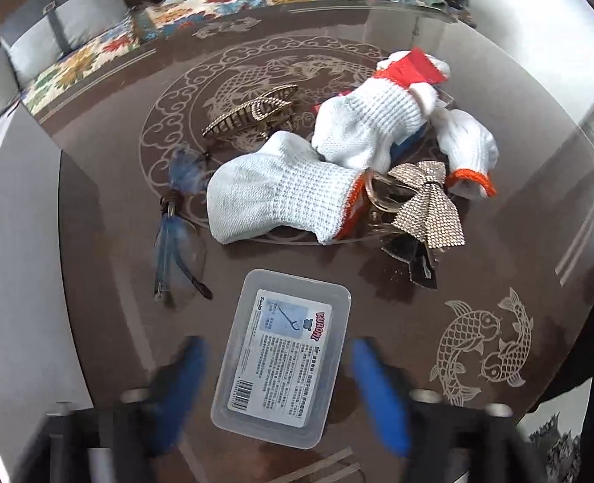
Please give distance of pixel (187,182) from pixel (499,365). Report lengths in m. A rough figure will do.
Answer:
0.29 meters.
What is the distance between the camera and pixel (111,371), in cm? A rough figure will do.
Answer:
15 centimeters.
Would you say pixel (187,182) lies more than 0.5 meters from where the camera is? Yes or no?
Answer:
No.
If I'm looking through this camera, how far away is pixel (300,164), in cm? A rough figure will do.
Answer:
18 centimeters.
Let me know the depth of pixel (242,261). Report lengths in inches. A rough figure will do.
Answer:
7 inches.
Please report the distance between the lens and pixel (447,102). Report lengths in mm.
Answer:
236 millimeters.
